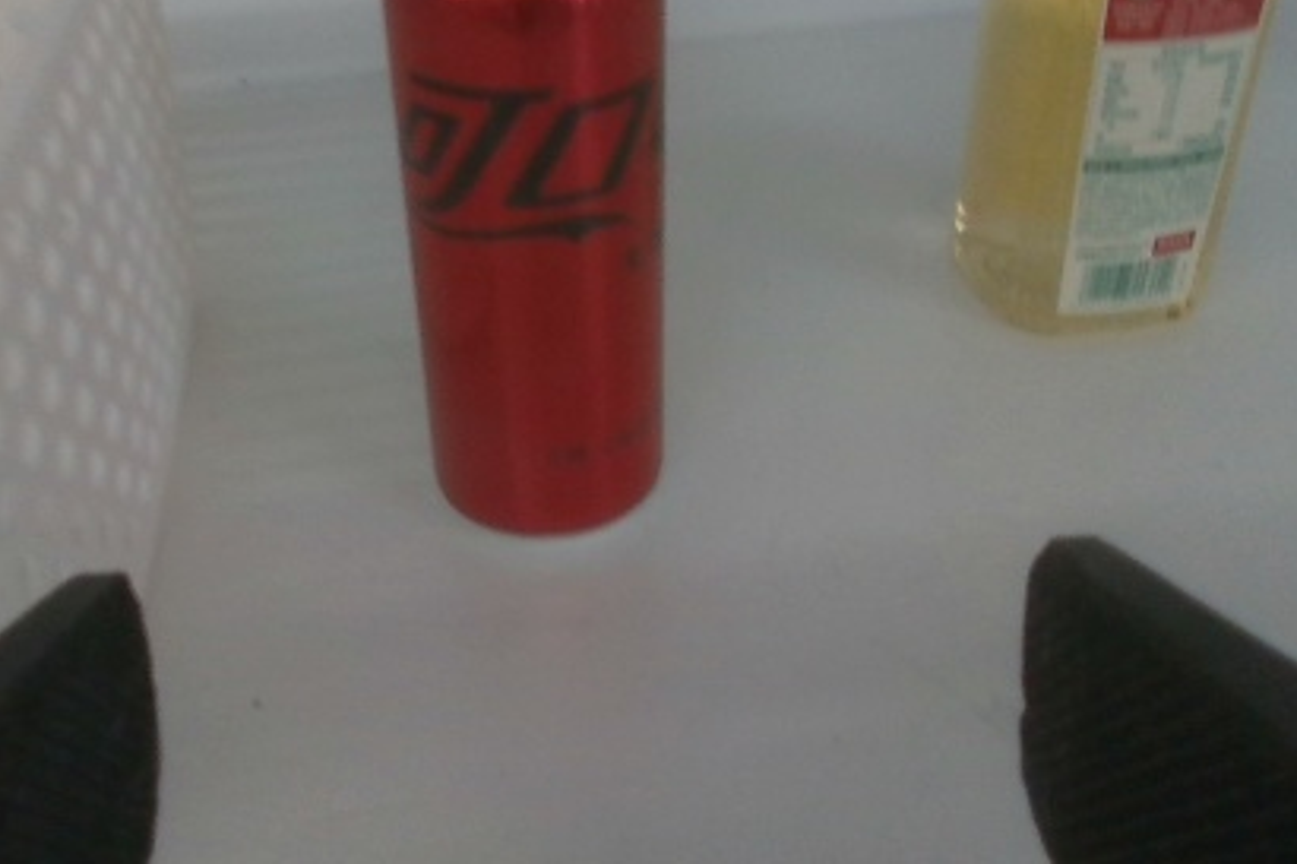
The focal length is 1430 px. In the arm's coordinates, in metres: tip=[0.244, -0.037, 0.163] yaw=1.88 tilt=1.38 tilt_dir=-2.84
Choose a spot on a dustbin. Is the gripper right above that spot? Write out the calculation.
Dustbin: pixel (14, 295)
Where the gripper would land: below the image
Error right in the image ~ -0.091 m
Error up in the image ~ 0.111 m
Image right, in the arm's axes = (cos(yaw), sin(yaw)) = (cos(1.88), sin(1.88)) = (-0.304, 0.953)
Image up, in the arm's axes = (-sin(yaw), cos(yaw)) = (-0.953, -0.304)
Move = error right * image right + error up * image up = -0.091 * (-0.304, 0.953) + 0.111 * (-0.953, -0.304) = (-0.078, -0.120) m
Target = tip + move = (0.244, -0.037) + (-0.078, -0.120) = (0.166, -0.157) m
Distance to move = sqrt((-0.078)**2 + (-0.120)**2) = 0.143 m
Lined up (within 0.02 m)? 0.143 >= 0.02, so no
